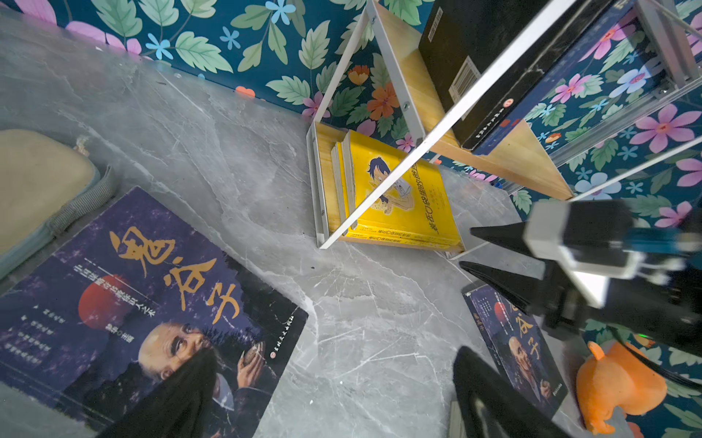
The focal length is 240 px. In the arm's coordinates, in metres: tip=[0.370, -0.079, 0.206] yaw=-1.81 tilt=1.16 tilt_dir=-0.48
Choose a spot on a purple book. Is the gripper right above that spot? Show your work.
Purple book: at (152, 303)
Where the gripper would land: (240, 392)
Offset right in the picture ≈ -0.089 m
Offset up in the picture ≈ 0.060 m
Picture right, in the arm's axes = (cos(yaw), sin(yaw)) = (cos(-1.81), sin(-1.81)) = (-0.237, -0.972)
Picture up, in the arm's axes = (-sin(yaw), cos(yaw)) = (0.972, -0.237)
Move = offset right × picture right + offset up × picture up = -0.089 × (-0.237, -0.972) + 0.060 × (0.972, -0.237) = (0.079, 0.072) m
New position = tip + move = (0.370, -0.079) + (0.079, 0.072) = (0.449, -0.007) m
Distance to move = √(0.079² + 0.072²) = 0.107 m
Lined up (within 0.02 m)? 0.107 ≥ 0.02, so no
